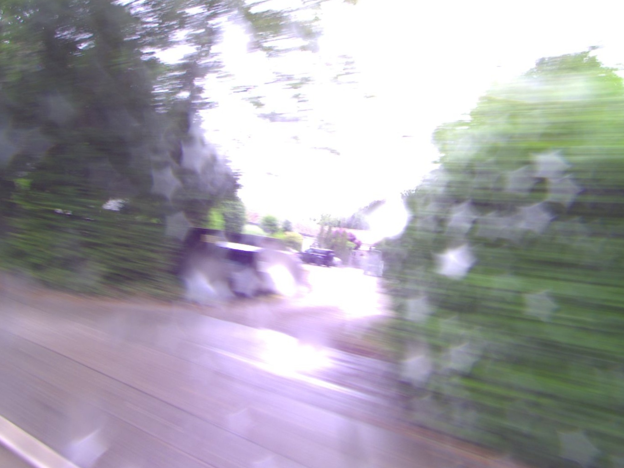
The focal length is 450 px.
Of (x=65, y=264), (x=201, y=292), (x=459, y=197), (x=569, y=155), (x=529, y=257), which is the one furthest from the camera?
(x=201, y=292)

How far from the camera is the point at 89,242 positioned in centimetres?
909

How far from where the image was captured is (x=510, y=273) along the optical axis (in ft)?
11.2

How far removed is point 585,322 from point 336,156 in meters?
9.93

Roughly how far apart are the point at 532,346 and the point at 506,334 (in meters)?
0.31

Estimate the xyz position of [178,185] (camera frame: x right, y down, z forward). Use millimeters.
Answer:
(-2909, -1010, 10004)

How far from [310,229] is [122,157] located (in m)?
59.4

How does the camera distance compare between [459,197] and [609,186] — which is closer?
[609,186]

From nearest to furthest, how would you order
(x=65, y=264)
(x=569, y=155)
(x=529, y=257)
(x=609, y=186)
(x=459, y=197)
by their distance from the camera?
(x=609, y=186) → (x=569, y=155) → (x=529, y=257) → (x=459, y=197) → (x=65, y=264)

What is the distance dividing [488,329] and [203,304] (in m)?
8.27

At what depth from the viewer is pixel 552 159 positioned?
3162mm

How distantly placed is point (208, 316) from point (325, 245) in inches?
2007

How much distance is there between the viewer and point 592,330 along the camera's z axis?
2846 mm

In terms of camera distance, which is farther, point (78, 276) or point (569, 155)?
point (78, 276)

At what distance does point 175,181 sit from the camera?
997cm

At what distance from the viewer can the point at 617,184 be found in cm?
292

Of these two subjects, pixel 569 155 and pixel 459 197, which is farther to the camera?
pixel 459 197

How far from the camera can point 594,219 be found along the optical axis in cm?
302

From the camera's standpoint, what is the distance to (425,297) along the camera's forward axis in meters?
4.24

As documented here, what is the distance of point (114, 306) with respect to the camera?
27.7 feet

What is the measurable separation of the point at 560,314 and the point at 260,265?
10488mm

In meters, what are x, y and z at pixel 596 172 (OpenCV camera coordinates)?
(1.89, -0.39, 2.98)

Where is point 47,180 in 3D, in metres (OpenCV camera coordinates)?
(-5.16, -1.00, 9.04)
